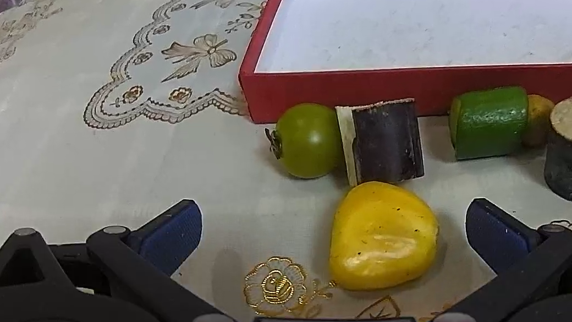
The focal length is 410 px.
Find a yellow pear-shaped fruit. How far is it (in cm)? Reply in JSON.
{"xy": [385, 232], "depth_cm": 14.5}
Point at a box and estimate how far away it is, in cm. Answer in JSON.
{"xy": [358, 30], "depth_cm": 31.0}
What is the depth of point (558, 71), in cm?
19.8
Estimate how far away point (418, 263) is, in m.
0.142
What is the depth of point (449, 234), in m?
0.163
